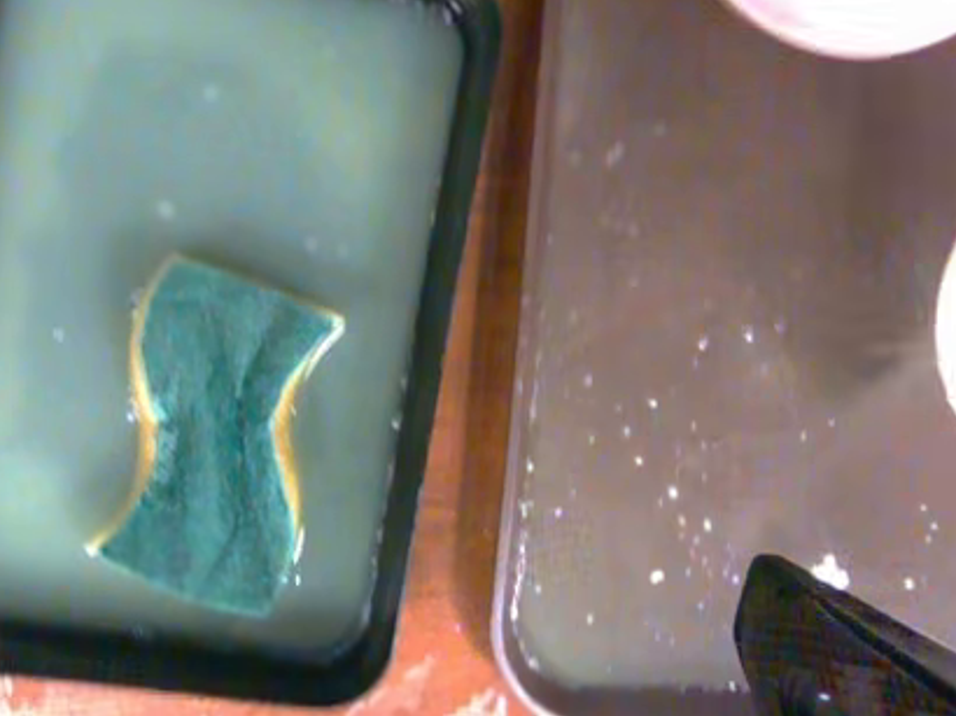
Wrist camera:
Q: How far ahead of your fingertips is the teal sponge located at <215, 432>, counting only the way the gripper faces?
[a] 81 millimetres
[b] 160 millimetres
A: b
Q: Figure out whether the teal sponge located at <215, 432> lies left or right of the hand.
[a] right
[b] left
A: b
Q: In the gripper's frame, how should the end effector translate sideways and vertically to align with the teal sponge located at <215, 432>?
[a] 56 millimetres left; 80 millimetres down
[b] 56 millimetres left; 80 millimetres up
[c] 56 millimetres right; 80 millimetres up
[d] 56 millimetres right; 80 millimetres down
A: a
